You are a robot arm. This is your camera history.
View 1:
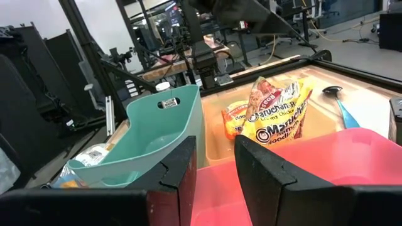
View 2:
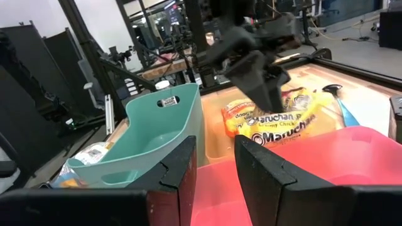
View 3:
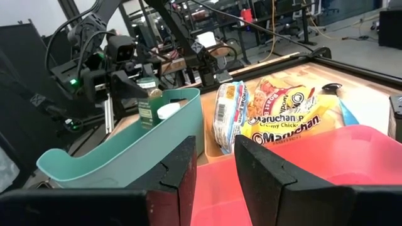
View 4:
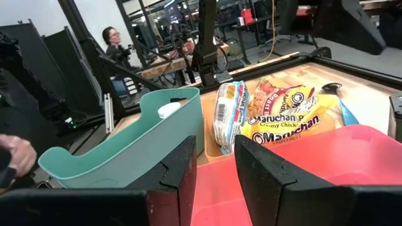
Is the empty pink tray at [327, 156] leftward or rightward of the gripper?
right
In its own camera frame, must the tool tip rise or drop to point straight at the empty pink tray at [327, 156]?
down
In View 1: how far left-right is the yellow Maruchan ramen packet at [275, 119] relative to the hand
right 9.1 centimetres
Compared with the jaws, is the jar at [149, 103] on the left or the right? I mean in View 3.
left
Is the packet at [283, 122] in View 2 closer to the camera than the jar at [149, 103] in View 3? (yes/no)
yes
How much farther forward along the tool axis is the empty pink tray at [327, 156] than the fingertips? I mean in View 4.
13.6 centimetres
